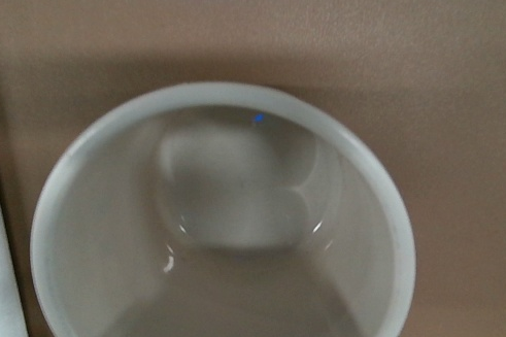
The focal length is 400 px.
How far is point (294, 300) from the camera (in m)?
0.160
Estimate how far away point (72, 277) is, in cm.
11.5
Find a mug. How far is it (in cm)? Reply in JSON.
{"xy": [221, 256], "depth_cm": 18.7}
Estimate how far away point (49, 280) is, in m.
0.106
